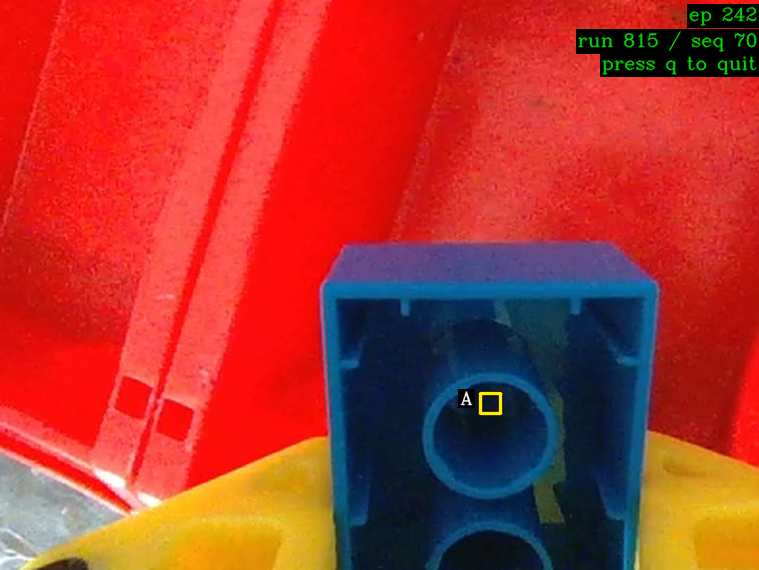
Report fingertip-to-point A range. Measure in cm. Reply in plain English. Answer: roughly 1.1 cm
